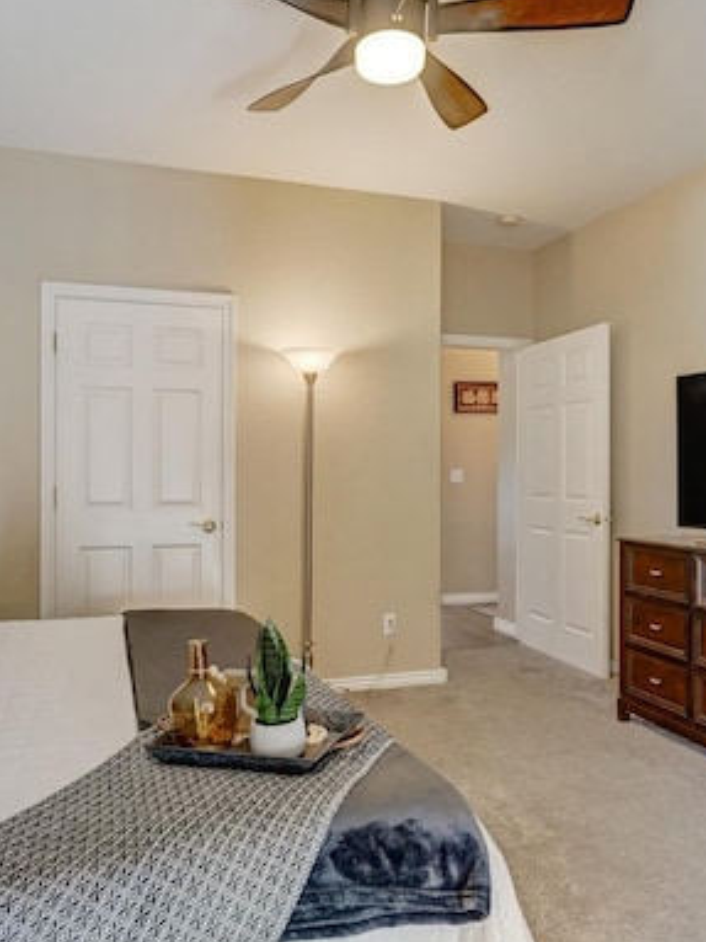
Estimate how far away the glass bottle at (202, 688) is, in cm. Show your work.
Edges: (202, 639), (201, 747)
True size: about 20.0 cm
Size in pixels = sqrt((202 - 201)^2 + (747 - 639)^2) = 108 px
Focal length: about 720 px
Depth = focal length * true size / size in pixels = 720 * 20.0 / 108 = 133.3 cm
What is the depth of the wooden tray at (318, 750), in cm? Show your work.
Edges: (147, 751), (366, 732)
True size: about 38.4 cm
Size in pixels = sqrt((366 - 147)^2 + (751 - 732)^2) = 220 px
Depth = focal length * true size / size in pixels = 720 * 38.4 / 220 = 125.7 cm
